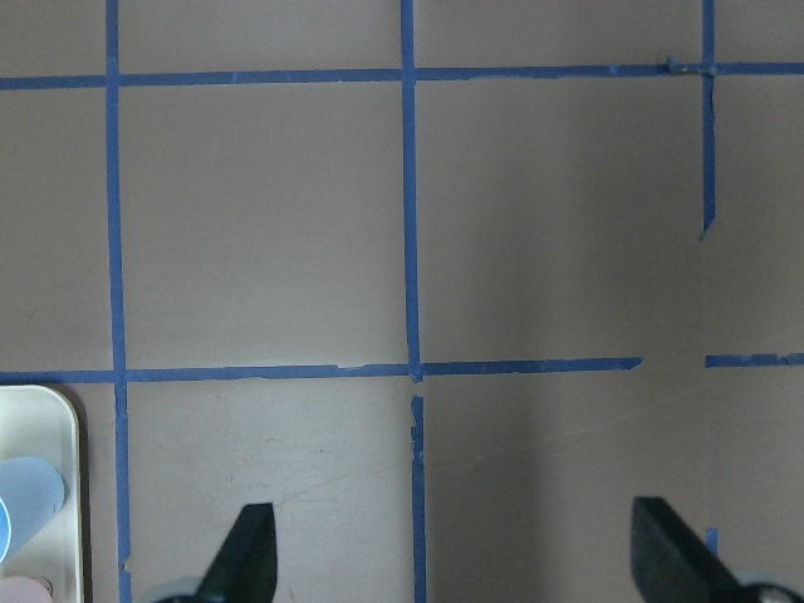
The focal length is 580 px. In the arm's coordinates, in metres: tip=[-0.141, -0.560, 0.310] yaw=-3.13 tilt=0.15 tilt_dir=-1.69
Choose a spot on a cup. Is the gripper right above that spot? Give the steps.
Cup: pixel (32, 484)
Going straight down, the gripper lands at: (417, 388)
Gap right in the picture: about -0.289 m
Gap up in the picture: about -0.060 m
Picture right, in the arm's axes = (cos(yaw), sin(yaw)) = (cos(-3.13), sin(-3.13)) = (-1.000, -0.012)
Picture up, in the arm's axes = (-sin(yaw), cos(yaw)) = (0.012, -1.000)
Move = gap right * picture right + gap up * picture up = -0.289 * (-1.000, -0.012) + (-0.060) * (0.012, -1.000) = (0.288, 0.063) m
Goal = tip + move = (-0.141, -0.560) + (0.288, 0.063) = (0.147, -0.497) m
Distance to move = sqrt(0.288^2 + 0.063^2) = 0.295 m
Lined up (within 0.02 m)? 0.295 >= 0.02, so no
